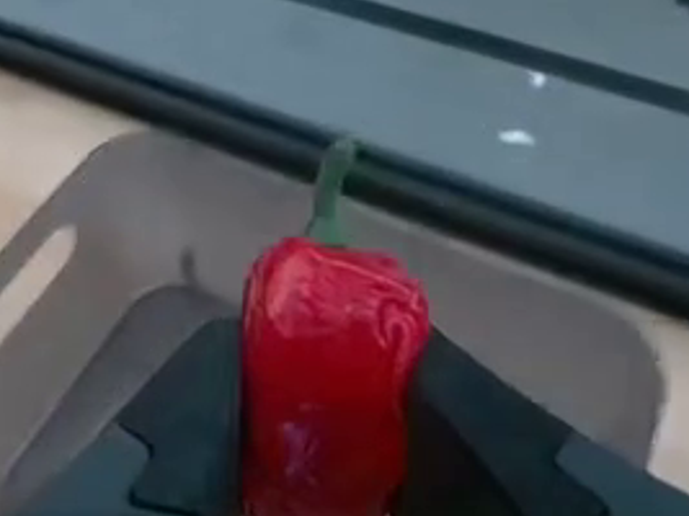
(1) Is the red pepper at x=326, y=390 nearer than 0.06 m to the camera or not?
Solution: no
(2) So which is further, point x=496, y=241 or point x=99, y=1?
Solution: point x=99, y=1
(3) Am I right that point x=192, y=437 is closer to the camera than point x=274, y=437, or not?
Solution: yes
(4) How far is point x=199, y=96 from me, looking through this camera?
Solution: approx. 0.39 m
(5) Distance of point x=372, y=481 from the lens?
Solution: approx. 0.09 m
